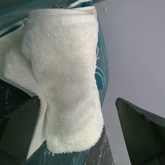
Input: How far are you from the white towel seen at (65, 78)? Measure from the fingertips.
Output: approx 2.8 cm
